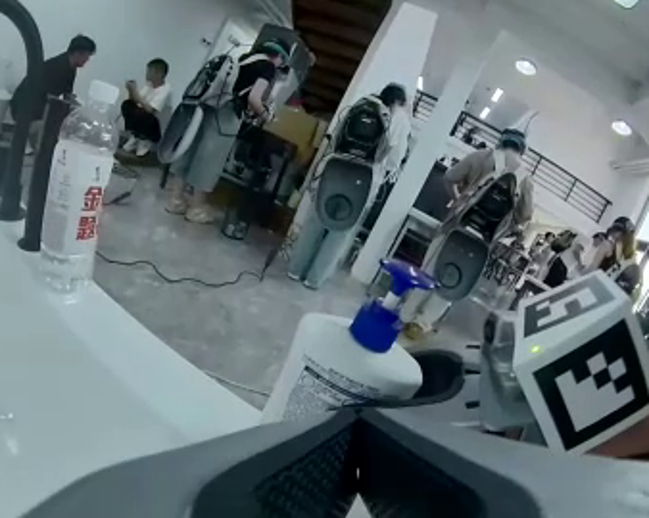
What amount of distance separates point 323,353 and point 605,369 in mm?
155

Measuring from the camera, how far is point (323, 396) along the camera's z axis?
177 millimetres

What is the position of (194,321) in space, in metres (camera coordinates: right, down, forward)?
(-0.577, 0.271, 1.232)

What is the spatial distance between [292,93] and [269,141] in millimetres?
1202

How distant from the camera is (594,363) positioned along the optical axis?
95 mm

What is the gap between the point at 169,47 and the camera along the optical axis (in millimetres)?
3345

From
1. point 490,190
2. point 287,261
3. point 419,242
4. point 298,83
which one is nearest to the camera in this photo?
point 490,190

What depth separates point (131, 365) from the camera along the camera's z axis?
0.836 ft

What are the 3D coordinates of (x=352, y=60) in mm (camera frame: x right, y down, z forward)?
(311, -2640, 3418)

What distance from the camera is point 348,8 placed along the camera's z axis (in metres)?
2.811

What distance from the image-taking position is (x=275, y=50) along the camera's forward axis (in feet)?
6.359

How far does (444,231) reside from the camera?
180.2 cm

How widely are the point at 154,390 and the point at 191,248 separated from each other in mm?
1741

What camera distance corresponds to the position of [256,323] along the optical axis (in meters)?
1.422

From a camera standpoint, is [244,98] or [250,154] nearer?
[244,98]

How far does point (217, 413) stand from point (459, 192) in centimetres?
193.6

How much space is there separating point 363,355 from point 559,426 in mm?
116

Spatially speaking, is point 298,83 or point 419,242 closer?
point 419,242

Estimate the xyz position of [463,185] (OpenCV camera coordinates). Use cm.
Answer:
(91.6, -50.3, 176.2)

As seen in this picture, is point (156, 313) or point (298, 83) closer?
point (156, 313)

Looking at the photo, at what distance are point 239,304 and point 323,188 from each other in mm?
875

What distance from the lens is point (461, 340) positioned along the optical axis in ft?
7.649

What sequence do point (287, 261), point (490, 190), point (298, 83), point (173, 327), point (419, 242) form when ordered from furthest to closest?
1. point (298, 83)
2. point (419, 242)
3. point (287, 261)
4. point (490, 190)
5. point (173, 327)
